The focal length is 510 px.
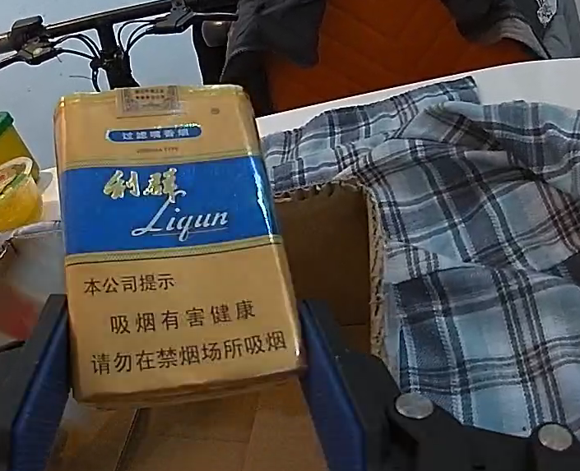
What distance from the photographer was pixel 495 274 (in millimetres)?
244

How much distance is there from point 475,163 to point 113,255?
25.4 centimetres

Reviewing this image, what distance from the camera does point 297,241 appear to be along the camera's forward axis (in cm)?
22.2

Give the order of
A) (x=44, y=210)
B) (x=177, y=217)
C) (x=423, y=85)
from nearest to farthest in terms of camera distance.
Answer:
1. (x=177, y=217)
2. (x=423, y=85)
3. (x=44, y=210)

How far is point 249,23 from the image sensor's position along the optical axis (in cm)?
58.5

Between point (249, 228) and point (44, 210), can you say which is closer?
point (249, 228)

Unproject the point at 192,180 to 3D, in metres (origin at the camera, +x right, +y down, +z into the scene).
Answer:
(-0.024, -0.014, 0.125)

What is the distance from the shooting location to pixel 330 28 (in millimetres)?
609

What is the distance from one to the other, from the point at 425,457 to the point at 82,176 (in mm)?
100

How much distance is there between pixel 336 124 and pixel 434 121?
4.11 inches

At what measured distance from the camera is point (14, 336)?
24.8 centimetres

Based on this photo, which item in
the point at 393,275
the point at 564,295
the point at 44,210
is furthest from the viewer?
the point at 44,210

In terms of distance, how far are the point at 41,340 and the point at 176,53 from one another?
66.78 inches

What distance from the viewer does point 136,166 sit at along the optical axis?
12.3 centimetres

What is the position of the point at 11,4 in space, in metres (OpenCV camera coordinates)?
(-0.649, -0.550, 0.977)

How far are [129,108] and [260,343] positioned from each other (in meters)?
0.07

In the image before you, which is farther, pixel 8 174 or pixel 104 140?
pixel 8 174

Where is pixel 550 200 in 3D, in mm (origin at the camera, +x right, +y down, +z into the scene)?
(153, -16, 266)

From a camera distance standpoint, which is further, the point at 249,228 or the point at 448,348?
the point at 448,348

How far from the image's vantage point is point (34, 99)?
105.9cm

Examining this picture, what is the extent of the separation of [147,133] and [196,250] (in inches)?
1.42

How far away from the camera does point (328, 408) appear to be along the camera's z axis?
96 mm

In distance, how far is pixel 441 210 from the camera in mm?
308
